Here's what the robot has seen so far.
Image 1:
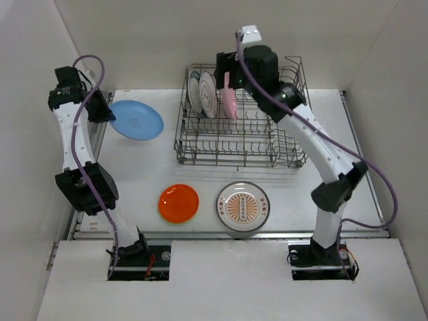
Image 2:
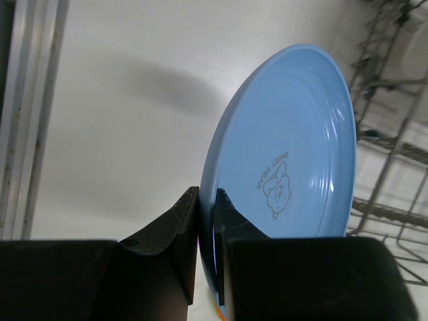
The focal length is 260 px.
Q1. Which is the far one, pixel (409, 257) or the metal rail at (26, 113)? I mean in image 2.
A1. Pixel (409, 257)

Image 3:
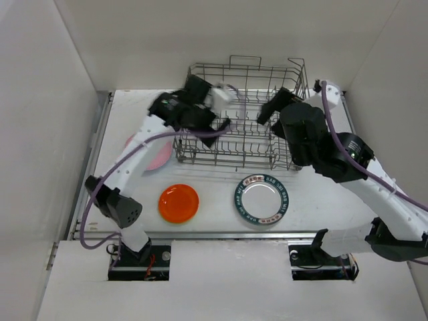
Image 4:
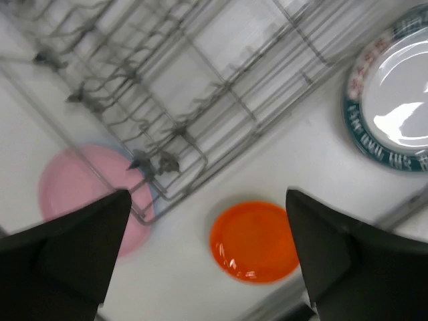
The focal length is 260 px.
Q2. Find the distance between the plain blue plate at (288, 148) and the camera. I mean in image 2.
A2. 19.4 cm

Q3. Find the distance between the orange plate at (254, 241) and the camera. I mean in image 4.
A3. 43.0 cm

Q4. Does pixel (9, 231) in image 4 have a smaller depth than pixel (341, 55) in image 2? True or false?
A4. False

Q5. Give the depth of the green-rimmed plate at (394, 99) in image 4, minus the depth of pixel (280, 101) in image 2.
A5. 17.8 cm

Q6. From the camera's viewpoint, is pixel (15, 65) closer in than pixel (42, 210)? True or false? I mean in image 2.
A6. True

